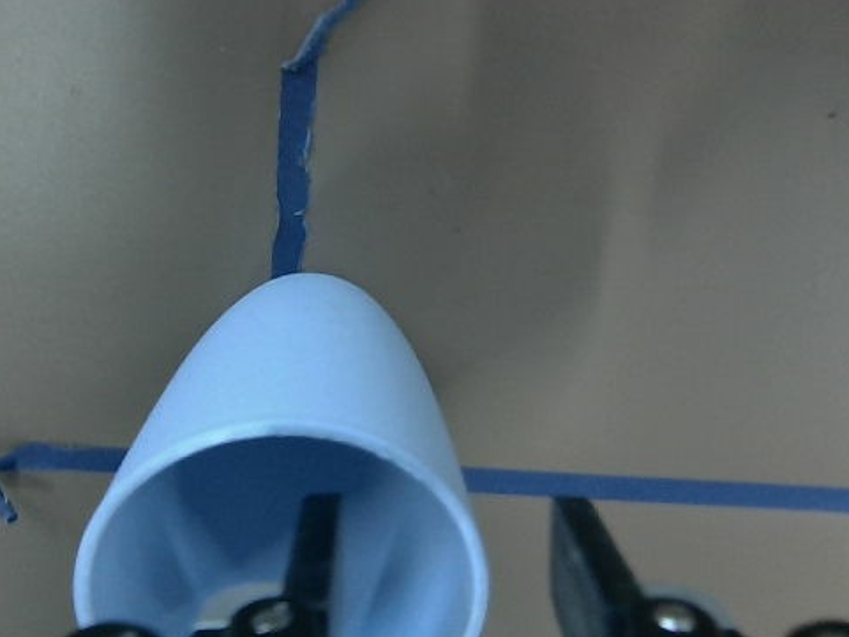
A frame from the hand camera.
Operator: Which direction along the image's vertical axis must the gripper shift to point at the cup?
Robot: Up from the camera's view.
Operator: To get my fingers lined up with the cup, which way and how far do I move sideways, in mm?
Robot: It comes to 27 mm left.
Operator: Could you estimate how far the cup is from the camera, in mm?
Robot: About 157 mm.
